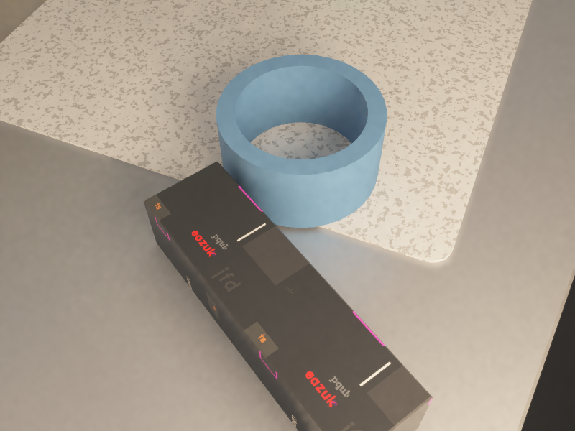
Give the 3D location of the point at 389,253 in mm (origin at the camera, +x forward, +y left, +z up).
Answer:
(361, -59, -22)

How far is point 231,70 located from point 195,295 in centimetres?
18.4

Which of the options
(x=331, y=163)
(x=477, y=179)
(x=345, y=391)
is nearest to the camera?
(x=345, y=391)

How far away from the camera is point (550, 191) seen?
0.39 m

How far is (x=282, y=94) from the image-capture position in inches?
15.68

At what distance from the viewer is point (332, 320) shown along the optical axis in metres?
0.29

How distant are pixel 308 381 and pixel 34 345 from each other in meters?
0.15

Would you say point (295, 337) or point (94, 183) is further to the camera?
point (94, 183)

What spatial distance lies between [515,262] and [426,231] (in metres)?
0.05

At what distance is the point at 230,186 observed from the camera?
338mm

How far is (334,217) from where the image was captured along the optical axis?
0.37 meters

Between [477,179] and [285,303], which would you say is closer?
[285,303]

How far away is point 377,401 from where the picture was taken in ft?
0.88

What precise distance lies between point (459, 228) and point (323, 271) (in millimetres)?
85

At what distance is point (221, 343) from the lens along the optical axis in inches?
12.93

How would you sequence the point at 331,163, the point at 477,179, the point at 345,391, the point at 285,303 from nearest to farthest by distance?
the point at 345,391 < the point at 285,303 < the point at 331,163 < the point at 477,179

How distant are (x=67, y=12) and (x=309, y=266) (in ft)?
1.05

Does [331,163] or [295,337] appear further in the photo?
[331,163]

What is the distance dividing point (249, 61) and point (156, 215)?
177 mm

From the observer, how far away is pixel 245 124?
0.39 m

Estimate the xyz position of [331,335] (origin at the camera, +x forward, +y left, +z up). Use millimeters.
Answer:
(285, -20, -54)

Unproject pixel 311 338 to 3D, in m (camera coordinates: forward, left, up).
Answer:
(0.284, -0.011, -0.056)

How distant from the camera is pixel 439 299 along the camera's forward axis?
342 mm
